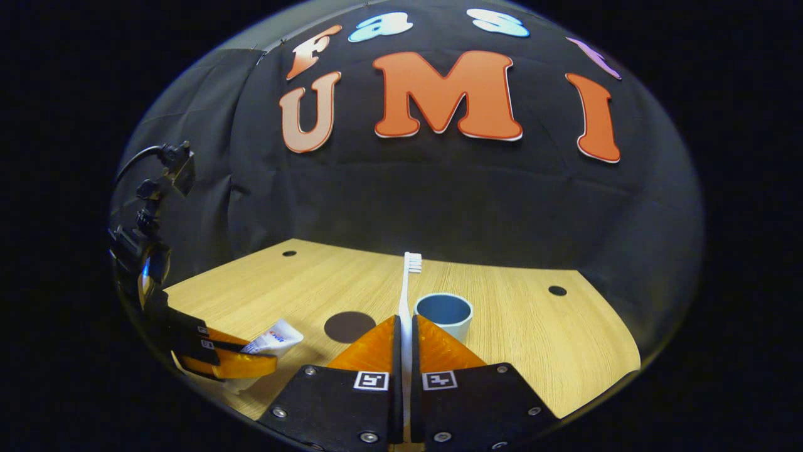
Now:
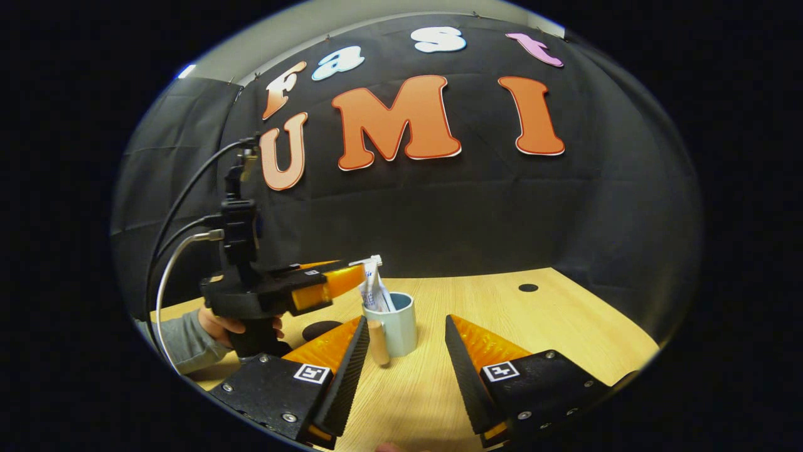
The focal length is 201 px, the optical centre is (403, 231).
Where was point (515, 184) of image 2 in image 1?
[566, 183]
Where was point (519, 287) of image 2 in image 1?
[549, 289]
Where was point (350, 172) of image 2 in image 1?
[387, 139]
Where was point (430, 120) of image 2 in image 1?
[491, 97]
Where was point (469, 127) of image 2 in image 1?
[532, 114]
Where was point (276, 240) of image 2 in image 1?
[292, 206]
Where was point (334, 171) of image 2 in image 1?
[368, 137]
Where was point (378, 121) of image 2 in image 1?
[429, 88]
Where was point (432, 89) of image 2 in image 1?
[496, 66]
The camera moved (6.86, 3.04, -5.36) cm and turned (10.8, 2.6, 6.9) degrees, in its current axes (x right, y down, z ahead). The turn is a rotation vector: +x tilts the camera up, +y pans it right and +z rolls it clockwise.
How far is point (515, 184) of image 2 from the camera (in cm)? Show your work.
In image 1: (566, 183)
Lens distortion: too large to triangulate
Depth ≈ 43.4 cm
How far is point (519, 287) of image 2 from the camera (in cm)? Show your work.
In image 1: (549, 289)
Lens distortion: too large to triangulate
Depth ≈ 38.7 cm
